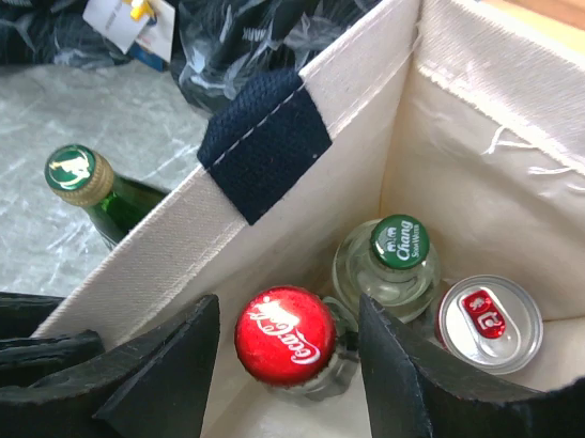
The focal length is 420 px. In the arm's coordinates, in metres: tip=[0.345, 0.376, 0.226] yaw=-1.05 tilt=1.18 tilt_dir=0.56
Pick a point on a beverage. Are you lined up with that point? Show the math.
Beverage: pixel (386, 261)
Spot straight below the gripper: (286, 306)
Gap right in the image ~ 0.040 m
Gap up in the image ~ 0.027 m
Image right, in the arm's axes = (cos(yaw), sin(yaw)) = (cos(-1.05), sin(-1.05)) = (0.498, -0.867)
Image up, in the arm's axes = (-sin(yaw), cos(yaw)) = (0.867, 0.498)
Move = gap right * image right + gap up * image up = 0.040 * (0.498, -0.867) + 0.027 * (0.867, 0.498) = (0.043, -0.021) m
New position = tip + move = (0.345, 0.376) + (0.043, -0.021) = (0.388, 0.355) m
Length of the move = sqrt(0.043**2 + (-0.021)**2) = 0.048 m
Lined up (within 0.02 m)? 0.048 >= 0.02, so no
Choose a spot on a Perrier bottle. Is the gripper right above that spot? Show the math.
Perrier bottle: pixel (116, 202)
Spot straight below the gripper: (286, 306)
Gap right in the image ~ -0.098 m
Gap up in the image ~ 0.064 m
Image right, in the arm's axes = (cos(yaw), sin(yaw)) = (cos(-1.05), sin(-1.05)) = (0.498, -0.867)
Image up, in the arm's axes = (-sin(yaw), cos(yaw)) = (0.867, 0.498)
Move = gap right * image right + gap up * image up = -0.098 * (0.498, -0.867) + 0.064 * (0.867, 0.498) = (0.007, 0.117) m
New position = tip + move = (0.345, 0.376) + (0.007, 0.117) = (0.352, 0.493) m
Length of the move = sqrt(0.007**2 + 0.117**2) = 0.117 m
Lined up (within 0.02 m)? 0.117 >= 0.02, so no
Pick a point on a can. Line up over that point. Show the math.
Can: pixel (489, 325)
Spot straight below the gripper: (286, 306)
Gap right in the image ~ 0.094 m
Gap up in the image ~ 0.003 m
Image right, in the arm's axes = (cos(yaw), sin(yaw)) = (cos(-1.05), sin(-1.05)) = (0.498, -0.867)
Image up, in the arm's axes = (-sin(yaw), cos(yaw)) = (0.867, 0.498)
Move = gap right * image right + gap up * image up = 0.094 * (0.498, -0.867) + 0.003 * (0.867, 0.498) = (0.049, -0.080) m
New position = tip + move = (0.345, 0.376) + (0.049, -0.080) = (0.394, 0.296) m
Length of the move = sqrt(0.049**2 + (-0.080)**2) = 0.094 m
Already lined up (within 0.02 m)? 0.094 >= 0.02, so no
